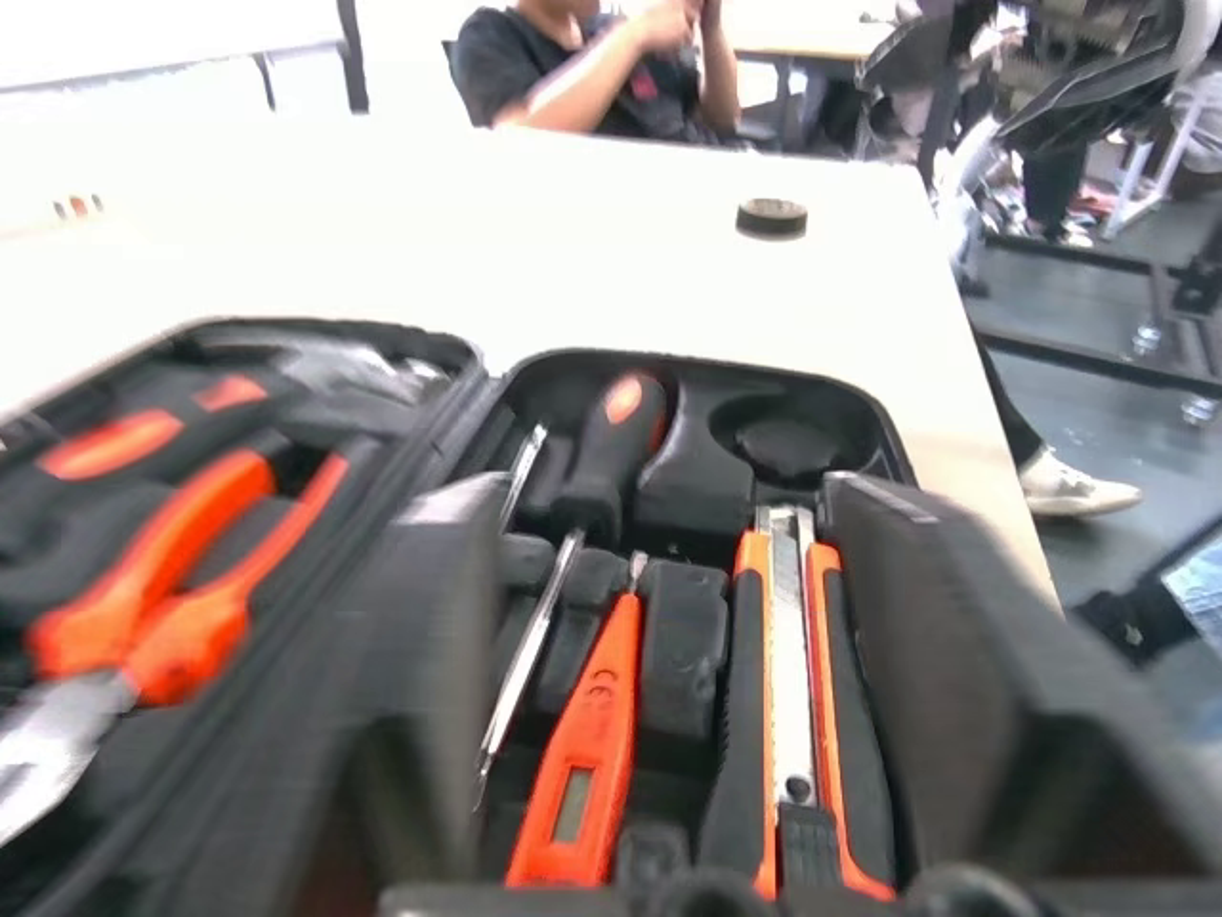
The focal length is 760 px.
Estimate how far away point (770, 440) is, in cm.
26.6
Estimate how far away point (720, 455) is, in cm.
24.5
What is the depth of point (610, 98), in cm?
109.6
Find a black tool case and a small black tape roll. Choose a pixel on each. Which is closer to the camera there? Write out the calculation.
Black tool case: at (1016, 778), depth: about 7.3 cm
Small black tape roll: at (766, 218), depth: about 51.5 cm
Compare the depths: 7.3 < 51.5
Closer to the camera: black tool case
